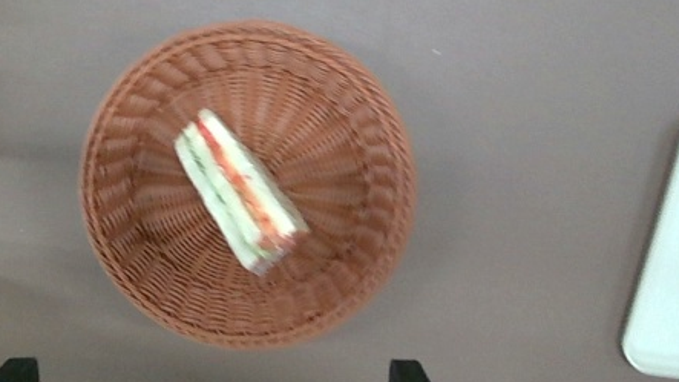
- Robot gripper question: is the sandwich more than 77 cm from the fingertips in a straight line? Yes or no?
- No
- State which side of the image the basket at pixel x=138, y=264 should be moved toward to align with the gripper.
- Right
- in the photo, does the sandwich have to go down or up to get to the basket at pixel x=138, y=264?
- Down
